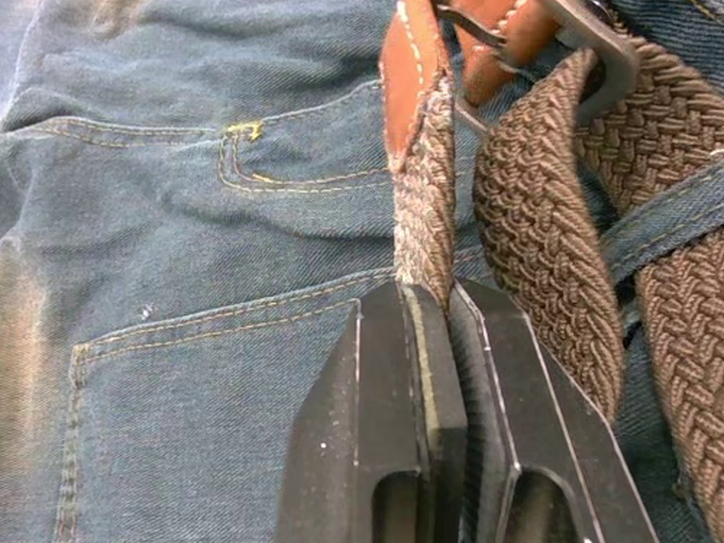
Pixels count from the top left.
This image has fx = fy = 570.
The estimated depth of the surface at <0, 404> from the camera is 23 centimeters.
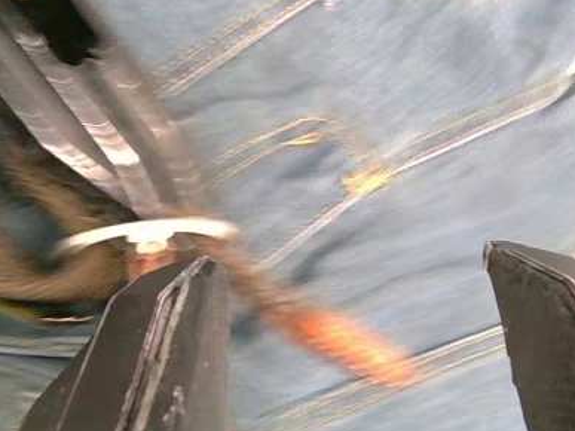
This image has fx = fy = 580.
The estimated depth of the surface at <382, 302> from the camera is 24 centimeters.
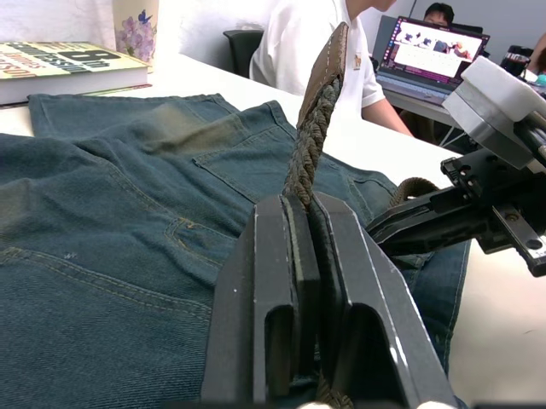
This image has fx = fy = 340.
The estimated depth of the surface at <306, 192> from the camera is 8 centimeters.
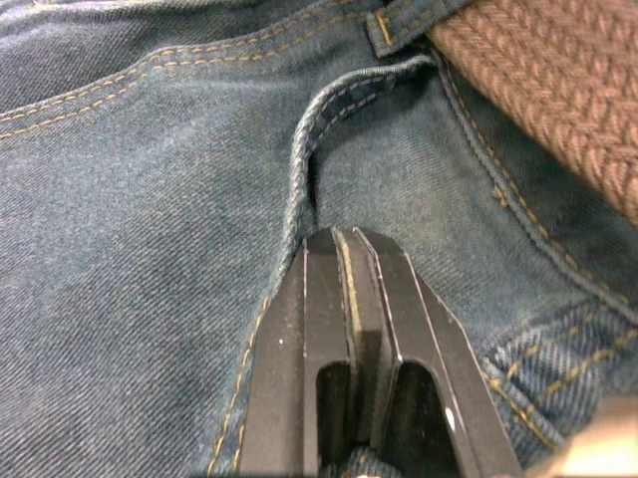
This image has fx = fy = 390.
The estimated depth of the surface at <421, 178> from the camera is 10 centimeters.
